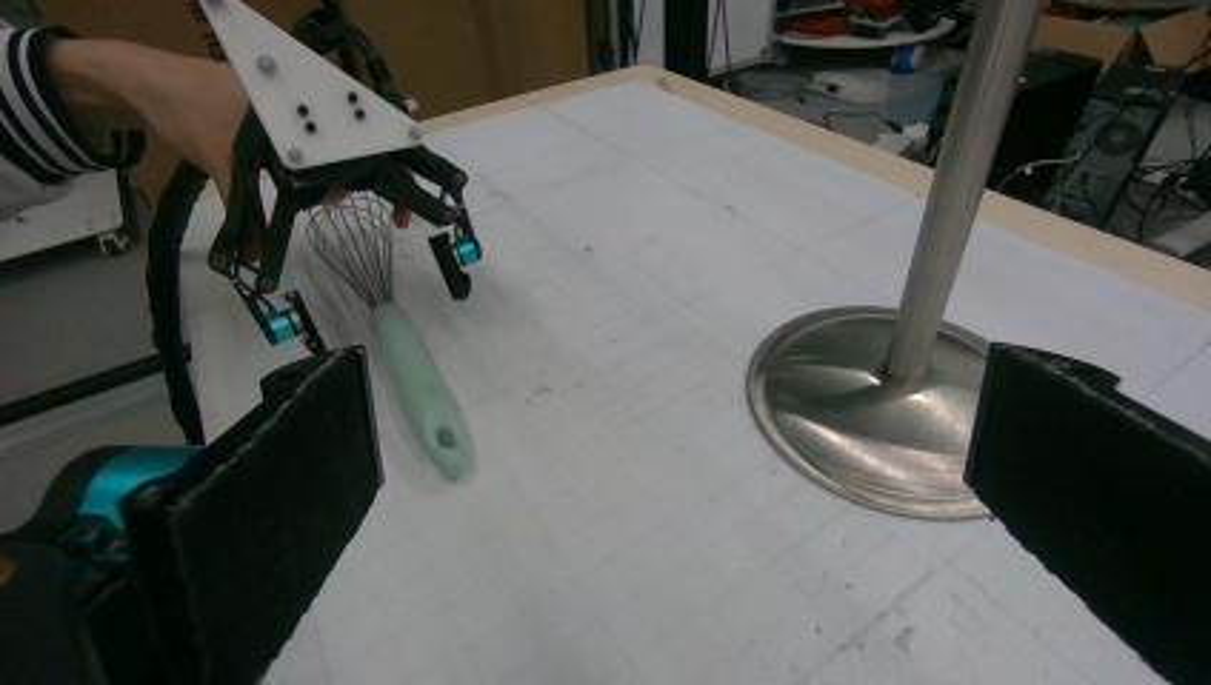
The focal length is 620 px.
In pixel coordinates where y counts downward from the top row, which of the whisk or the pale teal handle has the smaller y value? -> The whisk.
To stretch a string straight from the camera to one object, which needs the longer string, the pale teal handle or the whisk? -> The whisk.
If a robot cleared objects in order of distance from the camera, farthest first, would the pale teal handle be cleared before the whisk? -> No.
